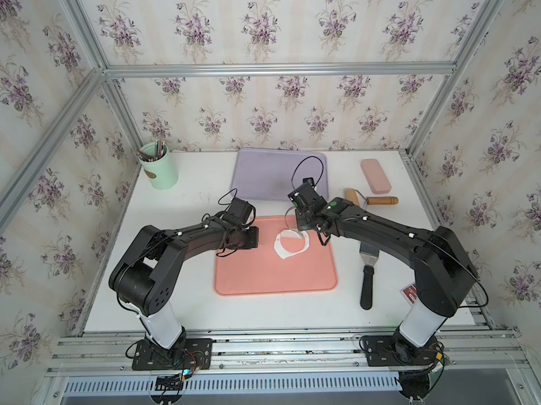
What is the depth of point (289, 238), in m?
0.92
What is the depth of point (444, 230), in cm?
48.9
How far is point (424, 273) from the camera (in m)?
0.46
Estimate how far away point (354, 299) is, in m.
0.85
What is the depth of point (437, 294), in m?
0.47
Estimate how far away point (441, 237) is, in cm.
47.8
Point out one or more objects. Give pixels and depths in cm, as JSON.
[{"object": "wooden dough roller", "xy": [370, 199], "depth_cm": 103.9}, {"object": "pink rectangular case", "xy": [378, 181], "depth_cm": 110.8}]
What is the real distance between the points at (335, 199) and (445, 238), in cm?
24.3
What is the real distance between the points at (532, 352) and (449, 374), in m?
0.23
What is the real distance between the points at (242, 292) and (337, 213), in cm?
41.7
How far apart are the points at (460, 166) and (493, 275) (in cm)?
36.1
